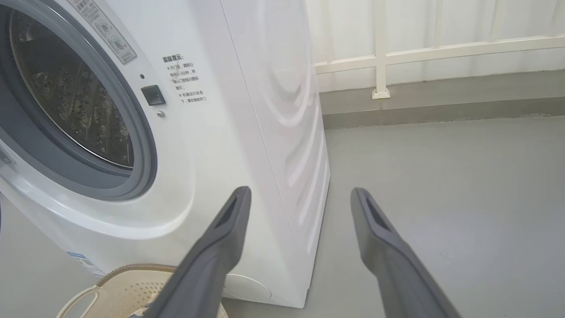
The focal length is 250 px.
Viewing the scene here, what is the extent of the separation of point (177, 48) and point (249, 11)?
115 millimetres

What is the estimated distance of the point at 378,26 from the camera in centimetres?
97.3

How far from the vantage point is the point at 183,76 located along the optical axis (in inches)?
9.88

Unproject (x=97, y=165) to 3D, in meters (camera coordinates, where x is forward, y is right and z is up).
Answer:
(0.516, -0.367, -0.013)

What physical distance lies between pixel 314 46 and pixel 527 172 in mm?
856

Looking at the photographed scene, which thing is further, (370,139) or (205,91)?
(370,139)

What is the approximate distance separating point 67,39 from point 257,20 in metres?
0.212

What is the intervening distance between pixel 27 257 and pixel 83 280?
1.106 ft

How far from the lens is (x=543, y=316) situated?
1.270 feet

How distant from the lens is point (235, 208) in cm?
8.8

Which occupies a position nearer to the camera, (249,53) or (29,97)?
(249,53)

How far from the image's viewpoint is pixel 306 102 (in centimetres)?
56.7

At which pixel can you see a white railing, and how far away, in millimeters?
[452, 51], 961 millimeters

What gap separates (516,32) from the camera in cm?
89.3

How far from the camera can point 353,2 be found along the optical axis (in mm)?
971

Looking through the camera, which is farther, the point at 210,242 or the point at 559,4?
the point at 559,4

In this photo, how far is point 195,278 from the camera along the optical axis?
6.2 centimetres

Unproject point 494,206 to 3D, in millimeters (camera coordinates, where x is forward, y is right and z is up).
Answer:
(601, 533, -118)
